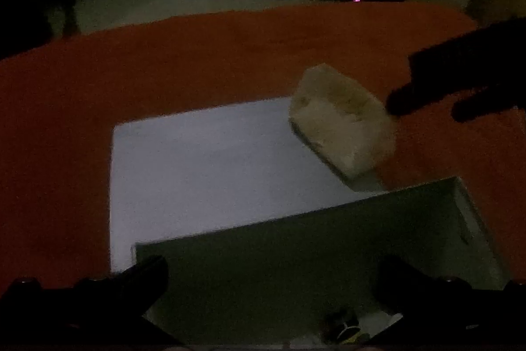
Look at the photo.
the pale crumpled bag longest visible dimension ... 158 mm
the pale crumpled bag width, estimated ... 109 mm
the white lid distance to camera ... 440 mm
proximity winner the open box vs the pale crumpled bag ... the open box
